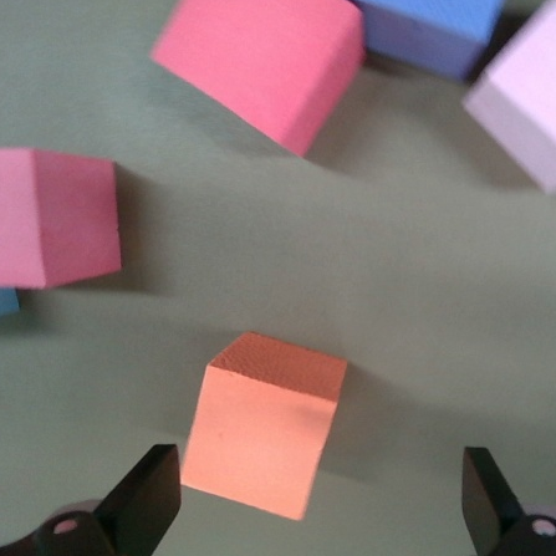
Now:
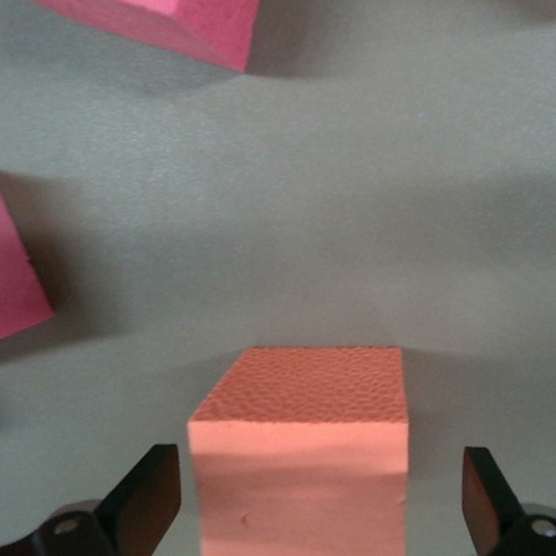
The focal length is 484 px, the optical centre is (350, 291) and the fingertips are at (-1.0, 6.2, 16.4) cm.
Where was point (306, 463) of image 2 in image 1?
[270, 411]
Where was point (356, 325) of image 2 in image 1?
[323, 337]
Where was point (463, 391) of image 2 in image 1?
[379, 402]
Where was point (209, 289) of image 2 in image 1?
[233, 284]
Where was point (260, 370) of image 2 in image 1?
[254, 347]
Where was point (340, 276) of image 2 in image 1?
[322, 303]
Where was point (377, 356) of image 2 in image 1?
[330, 362]
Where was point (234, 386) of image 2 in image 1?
[236, 352]
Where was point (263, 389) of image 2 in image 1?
[254, 360]
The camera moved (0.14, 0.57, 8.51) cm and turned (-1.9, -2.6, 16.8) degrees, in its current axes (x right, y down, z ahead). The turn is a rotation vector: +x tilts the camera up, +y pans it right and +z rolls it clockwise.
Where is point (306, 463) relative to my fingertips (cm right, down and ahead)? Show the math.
In image 1: (270, 411)
Lens distortion: small
Corrected for the turn = (270, 411) rotated by (1.9, 2.6, -16.8) degrees = (328, 408)
Shift in y = 408 - 463 = -55 px
Pixels from centre = 408 - 291 = 117 px
Depth = (focal length * move down - pixels from centre * move ahead) / shift = (484 * 0.57 - 117 * 8.51) / (-55) = (275.88 - 995.67) / (-55) = -719.79 / (-55) = 13.1 cm
Right of the camera = (x - centre x) * depth / focal length = (306 - 350) * 13.1 / 484 = -1.2 cm
Down from the camera = (y - centre y) * depth / focal length = (463 - 291) * 13.1 / 484 = 4.7 cm
From the fingertips = (right, down, depth) - fingertips = (-1.2, 4.7, 13.1) - (-1.0, 6.2, 16.4) = (-0.2, -1.5, -3.3) cm
Would the fingertips close on that exact spot? no
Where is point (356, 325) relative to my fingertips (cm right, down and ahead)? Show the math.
In image 1: (323, 337)
Lens distortion: small
Corrected for the turn = (323, 337) rotated by (1.9, 2.6, -16.8) degrees = (357, 324)
Shift in x = 357 - 356 = 1 px, too small to triangulate
Estimated depth ~ 18.4 cm
Right of the camera = (x - centre x) * depth / focal length = (356 - 350) * 18.4 / 484 = 0.2 cm
Down from the camera = (y - centre y) * depth / focal length = (325 - 291) * 18.4 / 484 = 1.3 cm
From the fingertips = (right, down, depth) - fingertips = (0.2, 1.3, 18.4) - (-1.0, 6.2, 16.4) = (1.2, -4.9, 2.0) cm
Would the fingertips close on that exact spot? no
